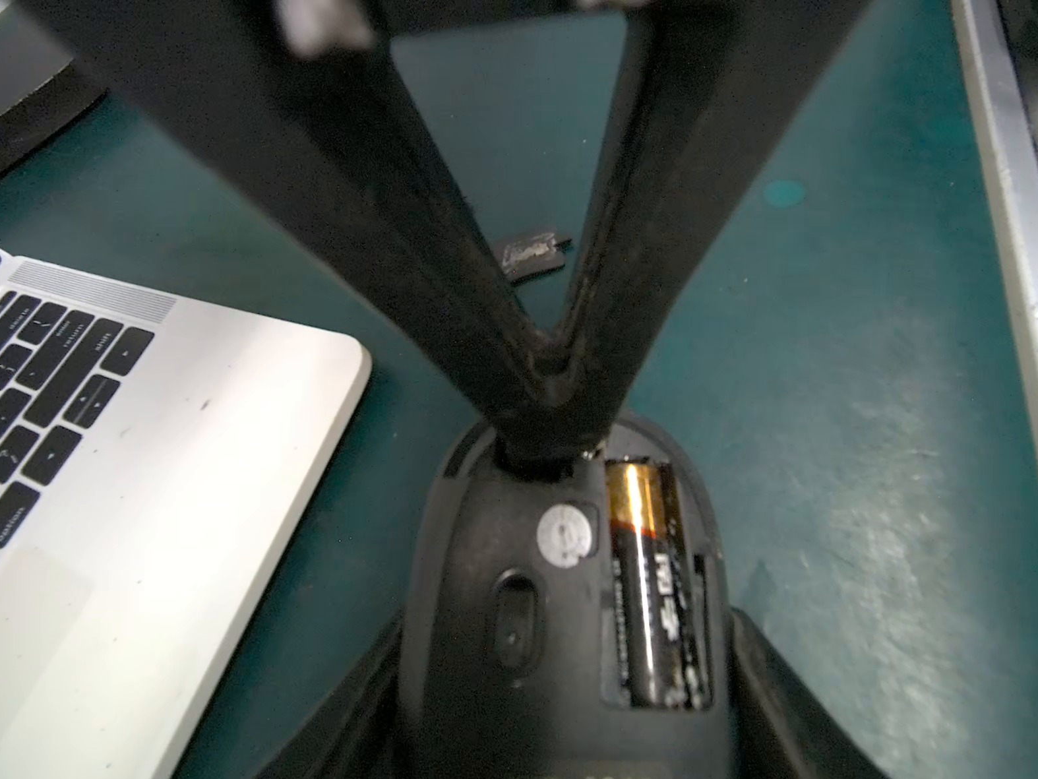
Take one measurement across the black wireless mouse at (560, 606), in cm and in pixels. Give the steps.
Real size ~ 5.3 cm
Opposite edges: (405, 612), (726, 601)
Apparent size = sqrt((726 - 405)**2 + (612 - 601)**2) = 321 px
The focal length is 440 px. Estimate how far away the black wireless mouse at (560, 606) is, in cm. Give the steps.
Depth = focal length * real size / apparent size = 440 * 5.3 / 321 = 7.3 cm
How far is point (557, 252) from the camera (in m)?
0.149
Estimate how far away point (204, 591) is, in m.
0.117
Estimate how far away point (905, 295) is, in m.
0.120
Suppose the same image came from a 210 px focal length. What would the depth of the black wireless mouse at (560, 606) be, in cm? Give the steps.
Depth = focal length * real size / apparent size = 210 * 5.3 / 321 = 3.5 cm
